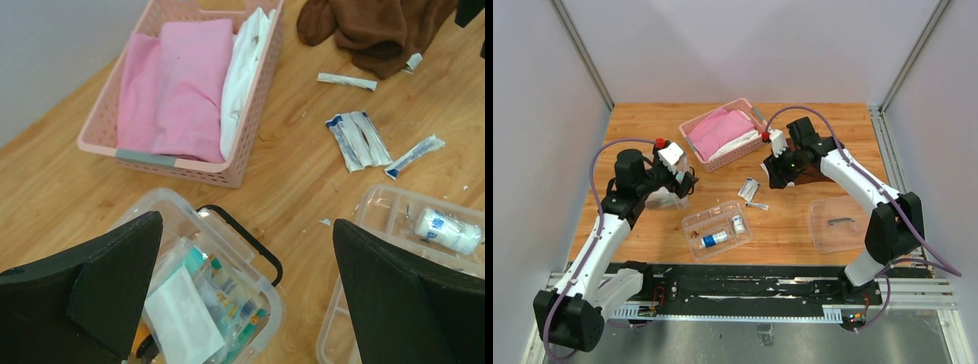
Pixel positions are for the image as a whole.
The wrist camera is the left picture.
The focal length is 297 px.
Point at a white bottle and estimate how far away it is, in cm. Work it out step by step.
Location: (447, 228)
Edge pixels: (443, 246), (453, 217)
Span in pixels = sqrt((453 - 443)^2 + (246 - 217)^2) = 31 px
Real span ≈ 3.1 cm
Depth = focal length * real span / span in pixels = 297 * 3.1 / 31 = 29.7 cm
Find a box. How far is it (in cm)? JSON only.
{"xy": [228, 304], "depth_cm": 28.0}
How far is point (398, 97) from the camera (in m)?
0.406
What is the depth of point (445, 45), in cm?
42.5
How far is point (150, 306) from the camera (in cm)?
30.8
